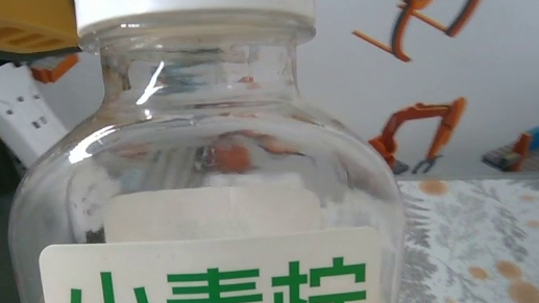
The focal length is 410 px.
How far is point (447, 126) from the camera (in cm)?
69.7
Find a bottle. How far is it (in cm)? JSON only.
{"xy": [207, 235], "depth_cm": 5.9}
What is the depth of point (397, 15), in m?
0.590
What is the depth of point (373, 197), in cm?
6.6
